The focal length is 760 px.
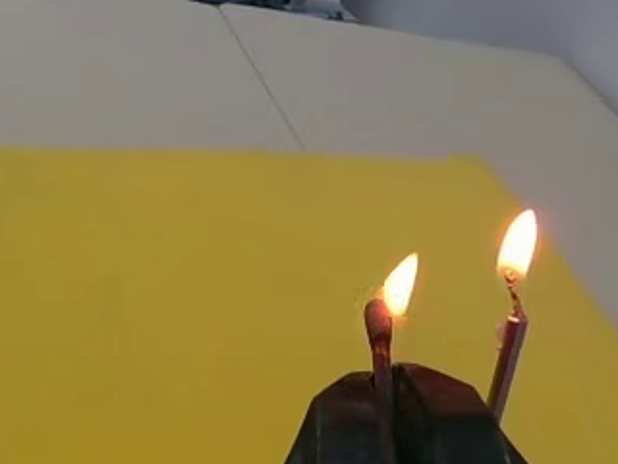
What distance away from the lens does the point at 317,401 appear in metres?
0.08

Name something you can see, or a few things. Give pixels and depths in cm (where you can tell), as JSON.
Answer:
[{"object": "lit candle", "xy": [510, 347]}, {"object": "burning match", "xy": [379, 339], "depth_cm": 10.4}]

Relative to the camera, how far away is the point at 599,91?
0.76 metres

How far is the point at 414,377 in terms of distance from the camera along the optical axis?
8.6 cm

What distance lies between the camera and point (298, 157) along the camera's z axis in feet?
1.46

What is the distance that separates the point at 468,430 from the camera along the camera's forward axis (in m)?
0.07
